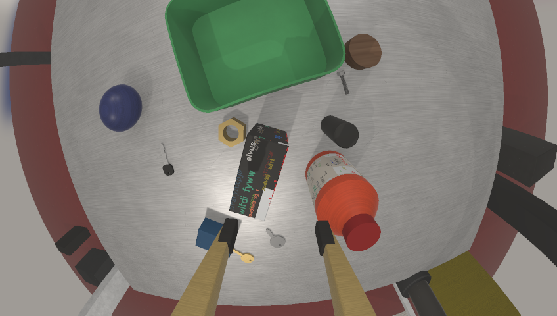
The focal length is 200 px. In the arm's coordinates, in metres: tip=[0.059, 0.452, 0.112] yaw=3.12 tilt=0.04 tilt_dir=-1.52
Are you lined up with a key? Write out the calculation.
Key: pixel (276, 239)
Going straight down, the gripper lands at: (278, 168)
Error right in the picture ≈ -0.001 m
Error up in the picture ≈ -0.123 m
Picture right, in the arm's axes = (cos(yaw), sin(yaw)) = (cos(3.12), sin(3.12)) = (-1.000, 0.022)
Picture up, in the arm's axes = (-sin(yaw), cos(yaw)) = (-0.022, -1.000)
Move = error right * picture right + error up * picture up = -0.001 * (-1.000, 0.022) + (-0.123) * (-0.022, -1.000) = (0.004, 0.123) m
New position = tip + move = (0.059, 0.452) + (0.004, 0.123) = (0.063, 0.575) m
Distance to move = sqrt(0.004^2 + 0.123^2) = 0.123 m
Lined up (within 0.02 m)? 0.123 >= 0.02, so no
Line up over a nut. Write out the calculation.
Nut: pixel (226, 137)
Going straight down, the gripper lands at: (278, 168)
Error right in the picture ≈ -0.066 m
Error up in the picture ≈ 0.044 m
Picture right, in the arm's axes = (cos(yaw), sin(yaw)) = (cos(3.12), sin(3.12)) = (-1.000, 0.022)
Picture up, in the arm's axes = (-sin(yaw), cos(yaw)) = (-0.022, -1.000)
Move = error right * picture right + error up * picture up = -0.066 * (-1.000, 0.022) + 0.044 * (-0.022, -1.000) = (0.065, -0.045) m
New position = tip + move = (0.059, 0.452) + (0.065, -0.045) = (0.124, 0.407) m
Distance to move = sqrt(0.065^2 + (-0.045)^2) = 0.079 m
Lined up already (within 0.02 m)? 0.079 >= 0.02, so no
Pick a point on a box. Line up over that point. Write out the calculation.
Box: pixel (259, 170)
Going straight down, the gripper lands at: (278, 168)
Error right in the picture ≈ -0.019 m
Error up in the picture ≈ 0.027 m
Picture right, in the arm's axes = (cos(yaw), sin(yaw)) = (cos(3.12), sin(3.12)) = (-1.000, 0.022)
Picture up, in the arm's axes = (-sin(yaw), cos(yaw)) = (-0.022, -1.000)
Move = error right * picture right + error up * picture up = -0.019 * (-1.000, 0.022) + 0.027 * (-0.022, -1.000) = (0.018, -0.027) m
New position = tip + move = (0.059, 0.452) + (0.018, -0.027) = (0.077, 0.425) m
Distance to move = sqrt(0.018^2 + (-0.027)^2) = 0.032 m
Lined up already (within 0.02 m)? 0.032 >= 0.02, so no
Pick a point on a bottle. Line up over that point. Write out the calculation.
Bottle: pixel (343, 199)
Going straight down, the gripper lands at: (278, 168)
Error right in the picture ≈ 0.057 m
Error up in the picture ≈ 0.014 m, after correcting for the viewing angle (in raw pixels, the point is below the landing spot)
Picture right, in the arm's axes = (cos(yaw), sin(yaw)) = (cos(3.12), sin(3.12)) = (-1.000, 0.022)
Picture up, in the arm's axes = (-sin(yaw), cos(yaw)) = (-0.022, -1.000)
Move = error right * picture right + error up * picture up = 0.057 * (-1.000, 0.022) + 0.014 * (-0.022, -1.000) = (-0.057, -0.013) m
New position = tip + move = (0.059, 0.452) + (-0.057, -0.013) = (0.002, 0.439) m
Distance to move = sqrt((-0.057)^2 + (-0.013)^2) = 0.058 m
Lined up already (within 0.02 m)? 0.058 >= 0.02, so no
